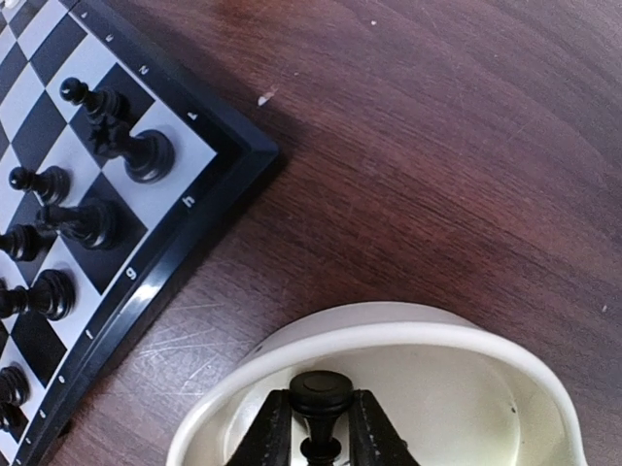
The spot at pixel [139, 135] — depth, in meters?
0.092
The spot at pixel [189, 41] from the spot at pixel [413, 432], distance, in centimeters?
17.8
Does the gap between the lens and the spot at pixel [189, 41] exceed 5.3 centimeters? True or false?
True
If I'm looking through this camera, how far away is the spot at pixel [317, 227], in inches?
4.3
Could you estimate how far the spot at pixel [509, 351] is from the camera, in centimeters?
6.6
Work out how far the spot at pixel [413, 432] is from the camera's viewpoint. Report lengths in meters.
0.101
